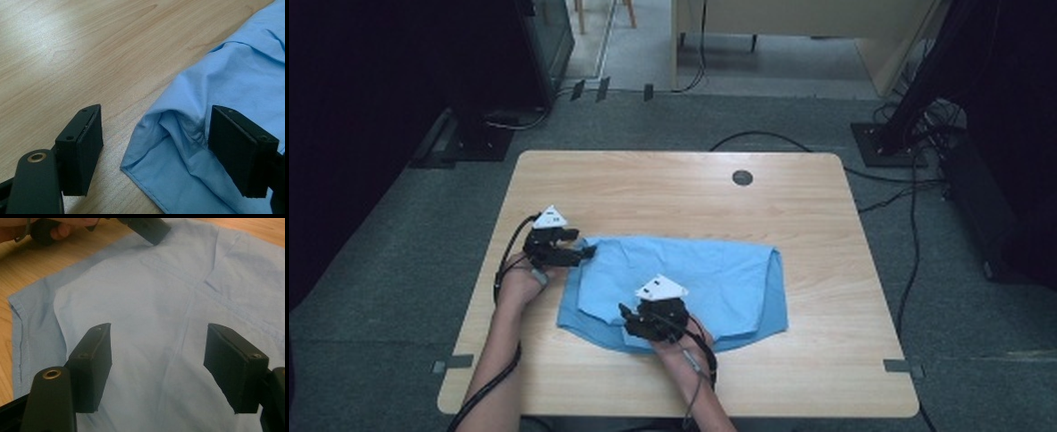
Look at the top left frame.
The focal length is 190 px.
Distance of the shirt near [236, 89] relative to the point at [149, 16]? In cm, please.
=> 10.4
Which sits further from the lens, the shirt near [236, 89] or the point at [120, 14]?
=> point at [120, 14]
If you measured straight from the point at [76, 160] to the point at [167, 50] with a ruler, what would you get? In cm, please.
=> 11.3
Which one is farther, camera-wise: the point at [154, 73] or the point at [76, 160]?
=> point at [154, 73]
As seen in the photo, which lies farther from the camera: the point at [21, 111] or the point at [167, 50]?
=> point at [167, 50]
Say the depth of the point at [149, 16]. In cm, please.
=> 17.0
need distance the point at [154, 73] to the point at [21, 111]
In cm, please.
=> 8.7
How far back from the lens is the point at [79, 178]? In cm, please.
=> 6.5
